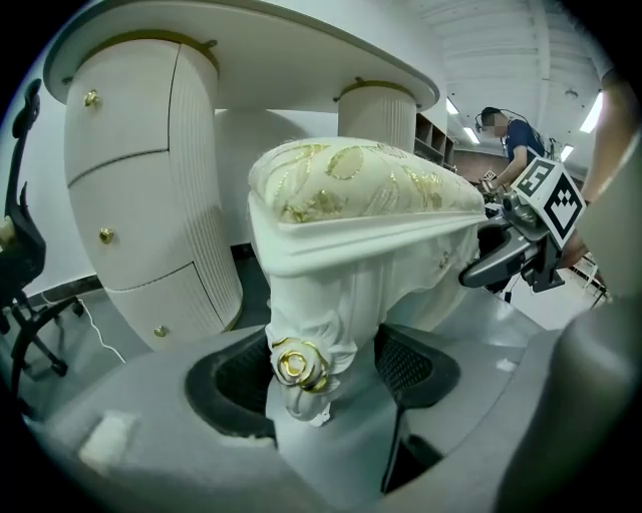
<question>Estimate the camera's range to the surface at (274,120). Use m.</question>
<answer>0.687 meters</answer>
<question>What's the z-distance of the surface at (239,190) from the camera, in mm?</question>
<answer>862 millimeters</answer>
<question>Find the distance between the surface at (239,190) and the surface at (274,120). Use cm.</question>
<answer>48.2 centimeters</answer>
